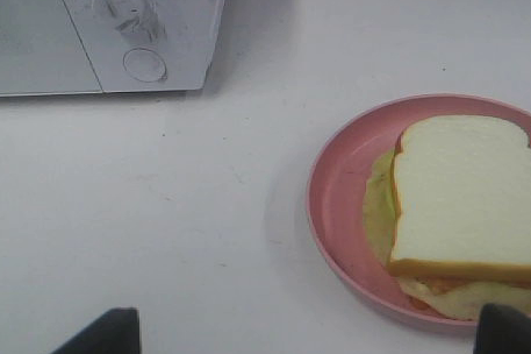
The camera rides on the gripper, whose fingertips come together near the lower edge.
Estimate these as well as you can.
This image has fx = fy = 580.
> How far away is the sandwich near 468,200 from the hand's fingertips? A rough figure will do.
approximately 0.29 m
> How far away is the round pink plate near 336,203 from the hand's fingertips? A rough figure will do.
approximately 0.33 m
